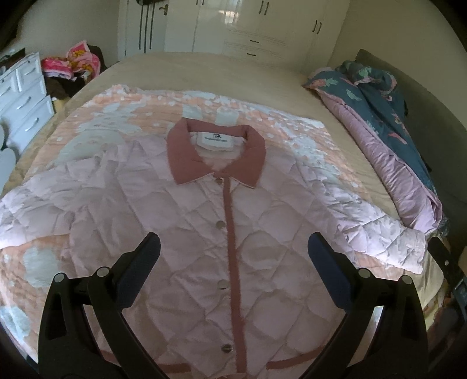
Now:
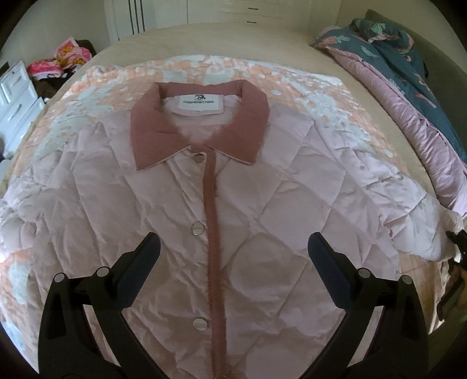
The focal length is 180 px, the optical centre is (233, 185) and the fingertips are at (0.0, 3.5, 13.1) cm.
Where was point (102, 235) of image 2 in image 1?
[150, 226]
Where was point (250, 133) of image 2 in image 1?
[253, 168]
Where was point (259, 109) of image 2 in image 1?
[259, 151]
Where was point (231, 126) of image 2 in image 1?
[239, 162]
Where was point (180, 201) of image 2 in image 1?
[209, 207]
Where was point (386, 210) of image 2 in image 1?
[343, 221]
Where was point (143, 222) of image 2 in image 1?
[182, 219]
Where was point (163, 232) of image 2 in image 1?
[198, 226]
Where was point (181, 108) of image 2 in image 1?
[204, 143]
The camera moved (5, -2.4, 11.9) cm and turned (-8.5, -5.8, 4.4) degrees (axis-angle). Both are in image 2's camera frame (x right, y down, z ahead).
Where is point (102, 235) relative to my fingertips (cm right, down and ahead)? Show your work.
In image 1: (150, 226)
Lens distortion: too large to triangulate
Depth ≈ 16.2 cm
Right of the camera ≈ -15.2 cm
Down from the camera ≈ 5.7 cm
From the fingertips = (right, down, depth) − fingertips = (-15.2, 5.7, 16.2) − (0.0, 3.5, 13.1) = (-15.2, 2.2, 3.1) cm
Between the fingers? no
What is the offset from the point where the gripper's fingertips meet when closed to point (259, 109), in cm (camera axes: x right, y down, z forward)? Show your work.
In image 1: (259, 151)
Lens distortion: too large to triangulate
Depth ≈ 26.2 cm
Right of the camera ≈ 4.0 cm
Down from the camera ≈ -12.0 cm
From the fingertips = (right, down, depth) − fingertips = (4.0, -12.0, 26.2) − (0.0, 3.5, 13.1) = (4.0, -15.5, 13.1) cm
Between the fingers? no
